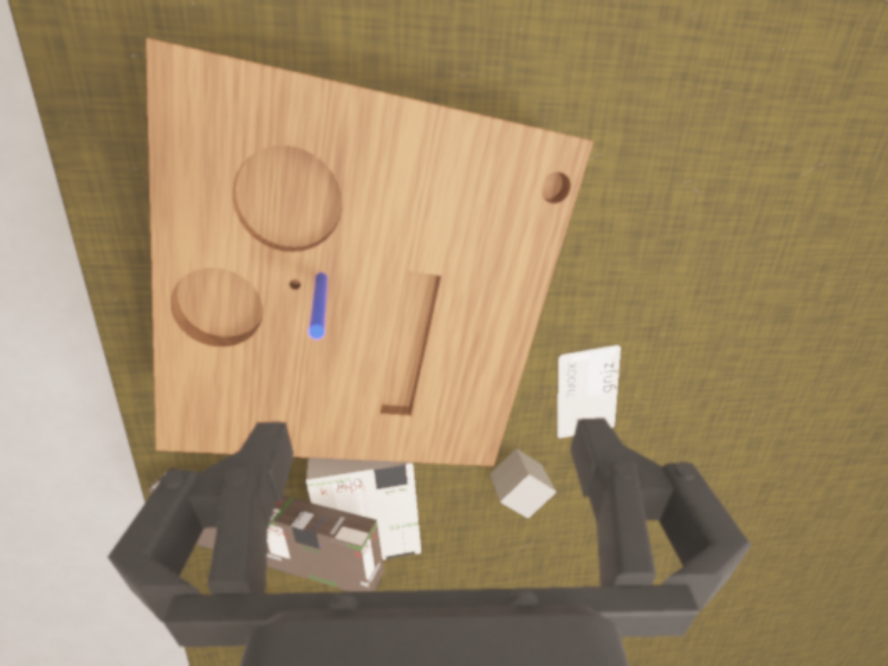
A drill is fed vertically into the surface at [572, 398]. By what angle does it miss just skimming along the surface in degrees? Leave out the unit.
90

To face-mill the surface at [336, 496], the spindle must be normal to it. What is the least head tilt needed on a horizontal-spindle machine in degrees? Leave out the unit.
90

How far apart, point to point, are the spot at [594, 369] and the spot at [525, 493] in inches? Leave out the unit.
5

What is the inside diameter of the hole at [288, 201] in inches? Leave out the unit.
2

